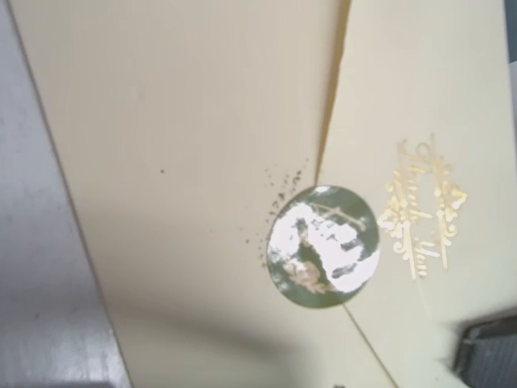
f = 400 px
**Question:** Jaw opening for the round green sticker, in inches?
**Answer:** 1.2

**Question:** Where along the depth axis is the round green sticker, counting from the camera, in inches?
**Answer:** 4.1

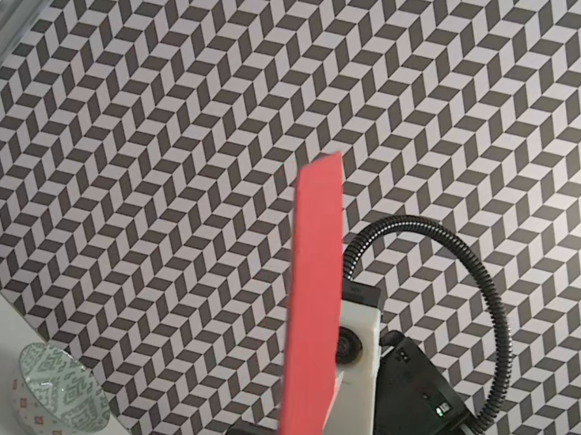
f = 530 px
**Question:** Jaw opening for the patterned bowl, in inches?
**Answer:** 4.2

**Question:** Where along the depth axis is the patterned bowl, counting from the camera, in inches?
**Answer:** 23.7

